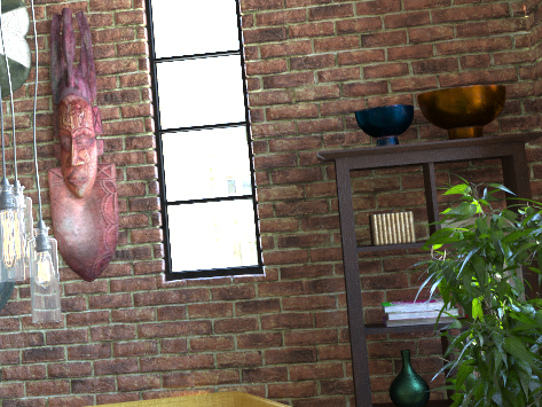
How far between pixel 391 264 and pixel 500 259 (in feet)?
4.17

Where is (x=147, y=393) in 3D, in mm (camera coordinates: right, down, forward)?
(-506, 773, 4180)

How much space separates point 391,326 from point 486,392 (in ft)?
3.49

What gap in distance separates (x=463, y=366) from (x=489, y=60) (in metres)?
1.64

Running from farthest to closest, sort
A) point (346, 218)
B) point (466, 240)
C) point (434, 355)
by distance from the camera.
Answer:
point (434, 355) → point (346, 218) → point (466, 240)

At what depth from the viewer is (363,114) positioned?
12.5ft

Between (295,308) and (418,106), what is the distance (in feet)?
3.15

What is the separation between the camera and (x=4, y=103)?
4.22m

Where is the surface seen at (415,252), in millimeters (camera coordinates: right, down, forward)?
(572, 191, 4147)

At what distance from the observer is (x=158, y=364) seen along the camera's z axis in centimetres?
418

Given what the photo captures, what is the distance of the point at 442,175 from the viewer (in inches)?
163

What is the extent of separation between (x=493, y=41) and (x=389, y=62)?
420 millimetres

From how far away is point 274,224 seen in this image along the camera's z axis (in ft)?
13.7

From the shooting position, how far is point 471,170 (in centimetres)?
414

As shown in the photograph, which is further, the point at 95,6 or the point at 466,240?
the point at 95,6

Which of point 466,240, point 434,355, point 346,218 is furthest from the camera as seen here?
point 434,355

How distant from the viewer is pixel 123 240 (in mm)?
4195

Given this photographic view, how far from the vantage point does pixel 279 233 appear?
13.7ft

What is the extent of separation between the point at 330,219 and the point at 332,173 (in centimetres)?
19

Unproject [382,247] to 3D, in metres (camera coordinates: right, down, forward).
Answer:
(0.41, 0.16, 3.82)

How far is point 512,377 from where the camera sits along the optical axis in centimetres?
288

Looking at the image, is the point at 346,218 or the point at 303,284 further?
the point at 303,284

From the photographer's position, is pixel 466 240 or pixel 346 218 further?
pixel 346 218
